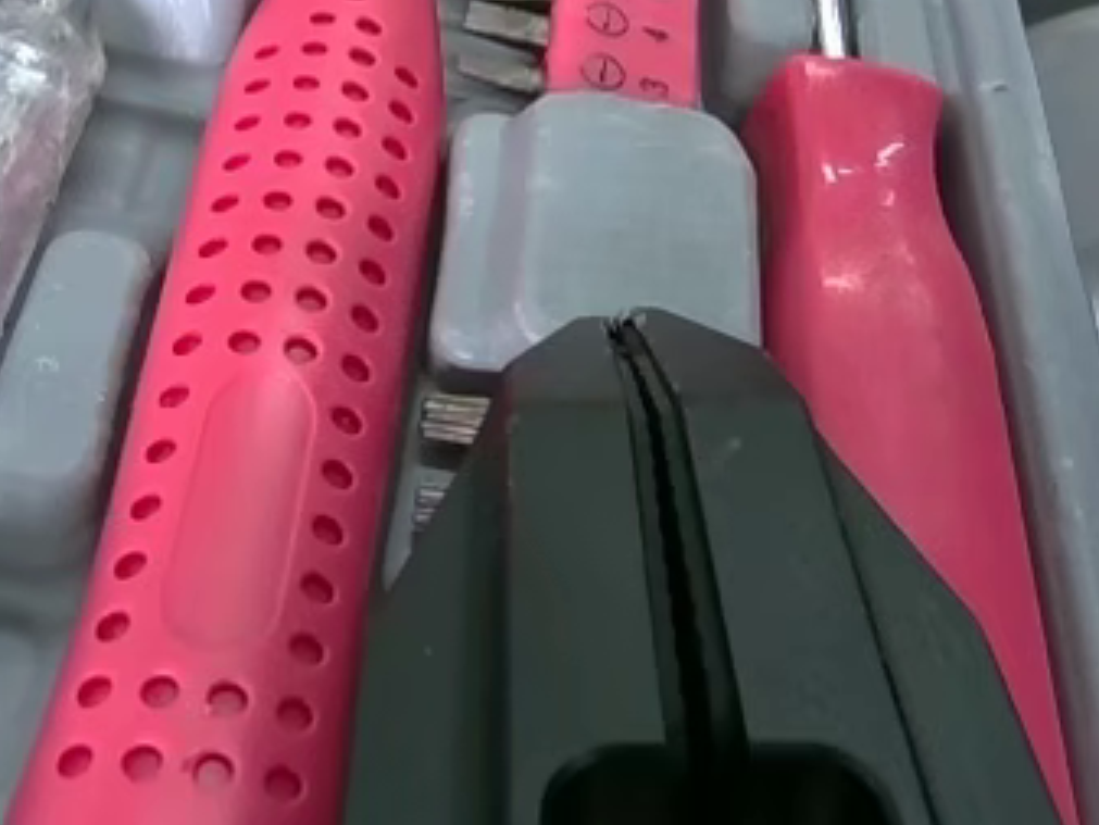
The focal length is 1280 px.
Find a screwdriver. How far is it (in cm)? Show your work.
Position in the image: (875, 330)
Edge pixels: (766, 290), (957, 250)
Apparent size = √((957 − 766)² + (290 − 250)²) = 195 px
Actual size ≈ 1.9 cm
Depth = focal length × actual size ÷ apparent size = 1280 × 1.9 ÷ 195 = 12.5 cm
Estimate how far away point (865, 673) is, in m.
0.06
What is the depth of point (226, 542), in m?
0.09
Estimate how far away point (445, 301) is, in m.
0.11
